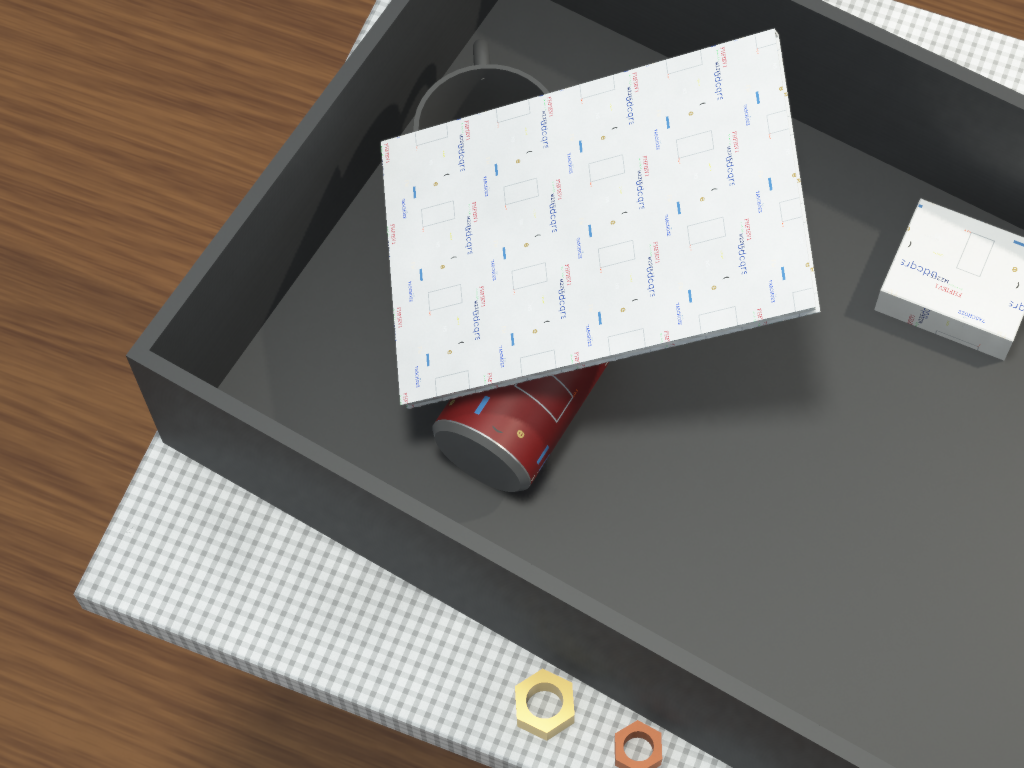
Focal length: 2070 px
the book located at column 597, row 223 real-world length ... 24 centimetres
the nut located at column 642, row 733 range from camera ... 115 centimetres
